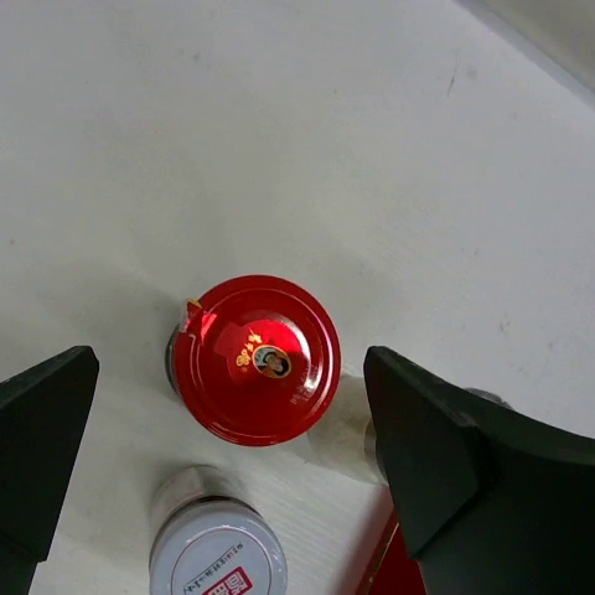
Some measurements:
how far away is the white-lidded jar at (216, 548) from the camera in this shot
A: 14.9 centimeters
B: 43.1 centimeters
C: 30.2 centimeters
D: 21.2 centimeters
D
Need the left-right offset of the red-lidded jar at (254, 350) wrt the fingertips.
Right: 0.9 centimeters
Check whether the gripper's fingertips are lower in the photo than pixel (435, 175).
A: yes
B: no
A
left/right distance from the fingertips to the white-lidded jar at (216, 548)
Left: 0.7 centimeters
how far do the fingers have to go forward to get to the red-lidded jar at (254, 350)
2.1 centimeters
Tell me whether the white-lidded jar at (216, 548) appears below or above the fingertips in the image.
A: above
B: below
B
